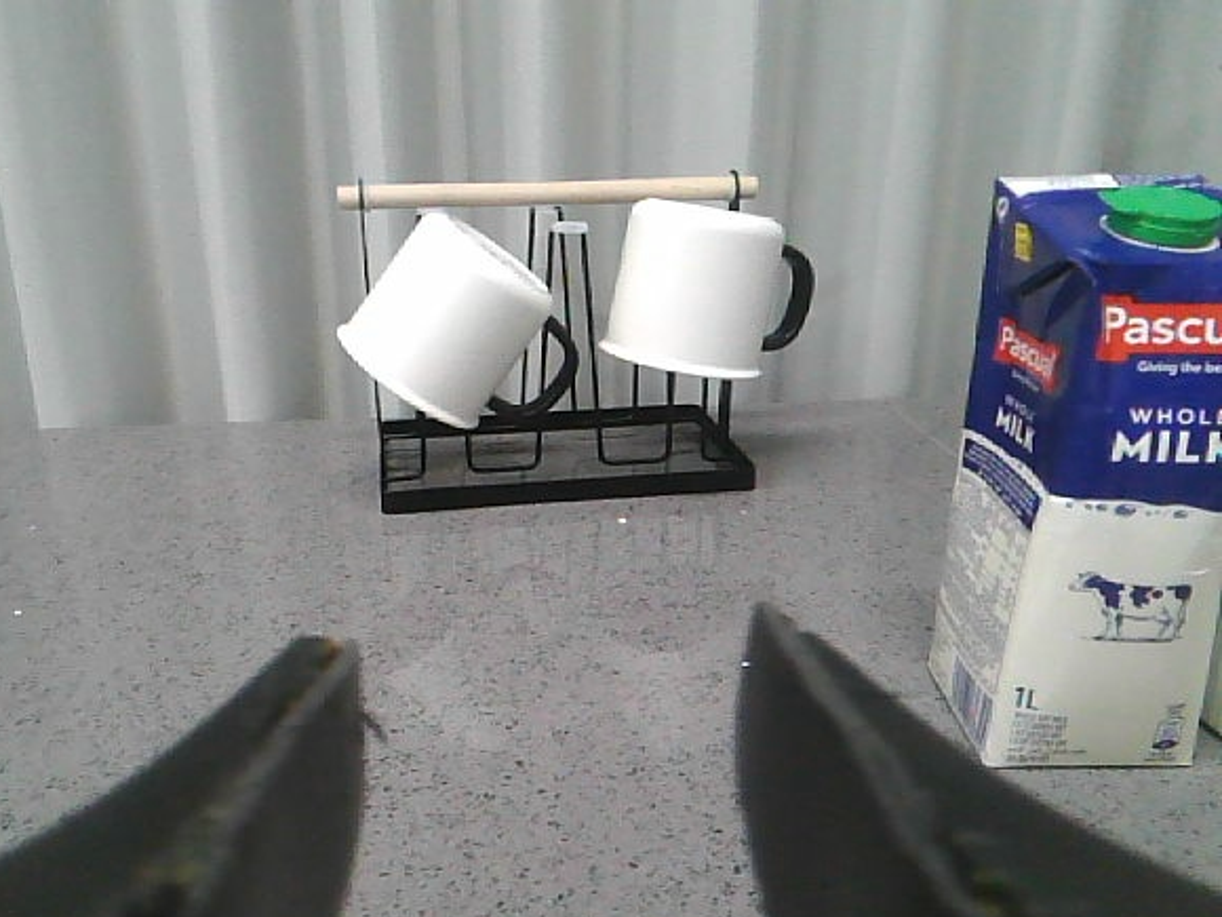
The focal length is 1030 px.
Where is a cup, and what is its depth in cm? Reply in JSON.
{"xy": [696, 289], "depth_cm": 55.3}
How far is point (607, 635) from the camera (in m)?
0.479
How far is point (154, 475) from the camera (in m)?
0.674
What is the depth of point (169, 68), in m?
0.691
